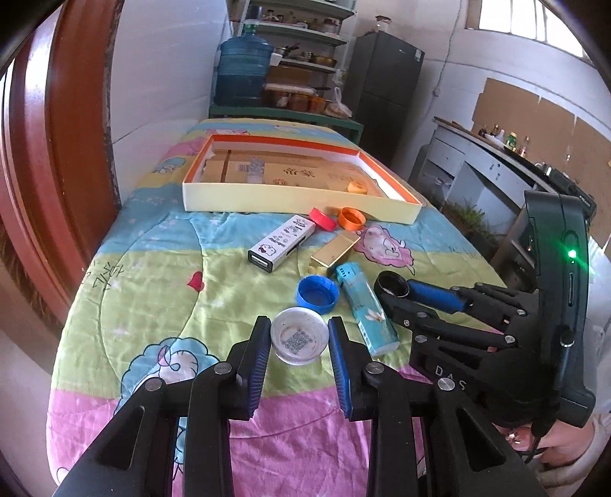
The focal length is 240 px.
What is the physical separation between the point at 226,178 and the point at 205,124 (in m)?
0.476

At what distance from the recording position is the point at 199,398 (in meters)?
0.061

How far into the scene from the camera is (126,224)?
19.5cm

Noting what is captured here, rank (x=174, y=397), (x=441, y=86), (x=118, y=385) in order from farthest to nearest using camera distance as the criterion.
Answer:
1. (x=441, y=86)
2. (x=118, y=385)
3. (x=174, y=397)

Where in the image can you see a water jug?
[243,73]

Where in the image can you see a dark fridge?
[386,84]

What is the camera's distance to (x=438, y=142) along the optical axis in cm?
126.9

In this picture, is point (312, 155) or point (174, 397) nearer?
point (174, 397)

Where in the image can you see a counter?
[497, 161]

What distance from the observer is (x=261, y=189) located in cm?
23.1

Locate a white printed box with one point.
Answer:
(281, 243)

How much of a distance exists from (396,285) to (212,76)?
45.12 inches

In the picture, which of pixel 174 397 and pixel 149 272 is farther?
pixel 149 272

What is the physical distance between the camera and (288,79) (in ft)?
3.250

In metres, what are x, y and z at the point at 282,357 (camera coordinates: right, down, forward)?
(-0.010, 0.049, 0.115)

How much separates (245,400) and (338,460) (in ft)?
0.246

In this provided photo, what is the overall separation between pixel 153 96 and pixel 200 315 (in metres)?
0.352

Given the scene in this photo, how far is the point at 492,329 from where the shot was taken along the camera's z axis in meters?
0.178

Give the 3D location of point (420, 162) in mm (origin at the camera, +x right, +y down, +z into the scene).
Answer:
(994, -833, 1671)

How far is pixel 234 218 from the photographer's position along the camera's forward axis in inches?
8.94

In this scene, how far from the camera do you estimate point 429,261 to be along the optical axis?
0.248m

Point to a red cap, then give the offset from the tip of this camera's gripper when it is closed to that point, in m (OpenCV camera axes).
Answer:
[323, 219], offset (0.022, -0.077, 0.100)

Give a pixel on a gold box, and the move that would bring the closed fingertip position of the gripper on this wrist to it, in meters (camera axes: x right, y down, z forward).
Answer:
(336, 252), offset (0.030, -0.043, 0.068)
